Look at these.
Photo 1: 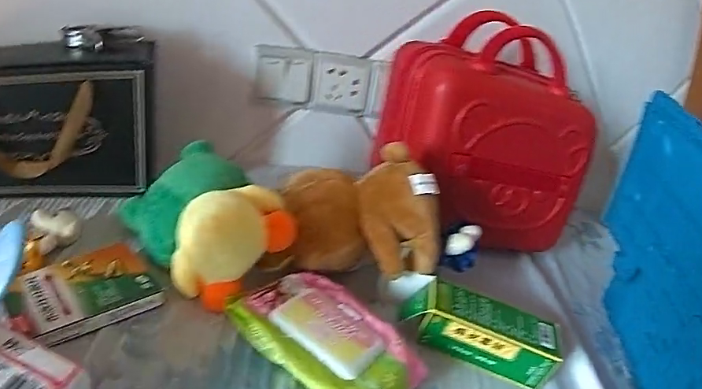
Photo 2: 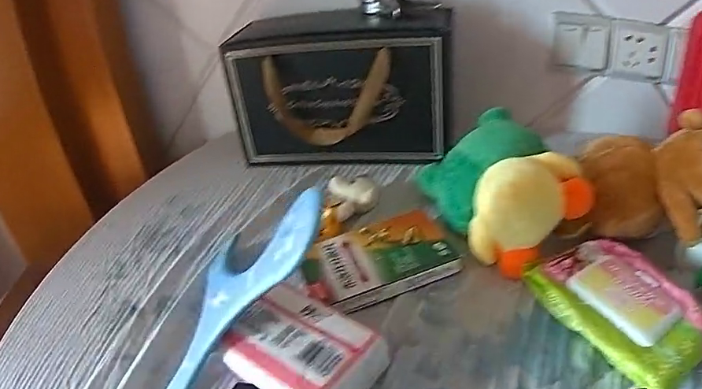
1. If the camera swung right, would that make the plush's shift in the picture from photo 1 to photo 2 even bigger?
no
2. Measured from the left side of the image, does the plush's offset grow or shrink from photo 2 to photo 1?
shrink
